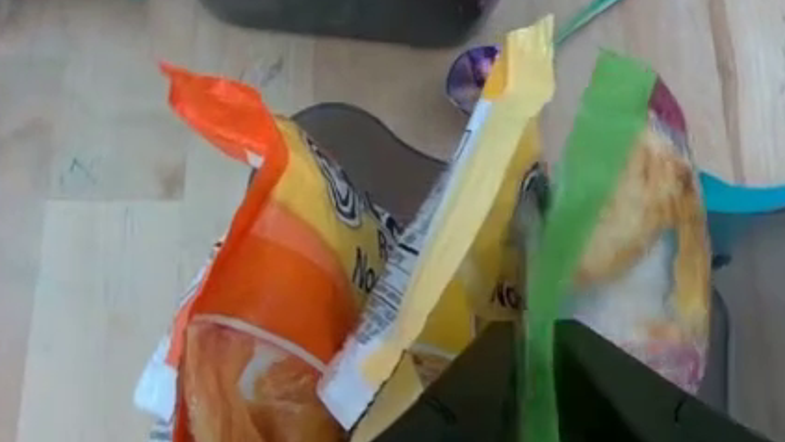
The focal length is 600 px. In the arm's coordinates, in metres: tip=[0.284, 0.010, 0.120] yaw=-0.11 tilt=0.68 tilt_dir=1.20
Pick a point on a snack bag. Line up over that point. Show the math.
Snack bag: pixel (620, 247)
Spot straight below the gripper: (437, 381)
Gap right in the image ≈ 0.018 m
Gap up in the image ≈ 0.017 m
Image right, in the arm's axes = (cos(yaw), sin(yaw)) = (cos(-0.11), sin(-0.11)) = (0.994, -0.110)
Image up, in the arm's axes = (-sin(yaw), cos(yaw)) = (0.110, 0.994)
Move = gap right · image right + gap up · image up = 0.018 · (0.994, -0.110) + 0.017 · (0.110, 0.994) = (0.020, 0.015) m
Goal = tip + move = (0.284, 0.010) + (0.020, 0.015) = (0.304, 0.025) m
Distance to move = √(0.020² + 0.015²) = 0.025 m
Already lined up (within 0.02 m)? 0.025 ≥ 0.02, so no
